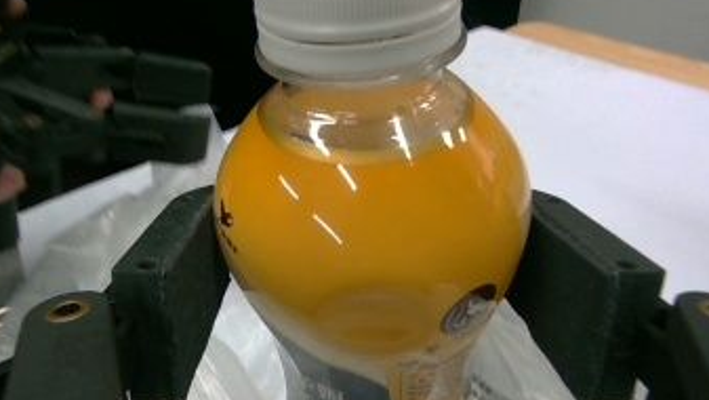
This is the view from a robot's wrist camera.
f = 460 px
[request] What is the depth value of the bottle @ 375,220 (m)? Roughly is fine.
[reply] 0.07 m
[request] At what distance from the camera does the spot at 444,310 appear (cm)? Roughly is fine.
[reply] 7 cm
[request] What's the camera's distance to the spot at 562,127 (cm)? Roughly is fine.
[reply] 36 cm
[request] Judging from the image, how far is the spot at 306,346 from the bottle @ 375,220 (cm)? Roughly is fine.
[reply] 3 cm
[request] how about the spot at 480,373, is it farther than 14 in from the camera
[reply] No
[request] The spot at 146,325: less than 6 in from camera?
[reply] Yes
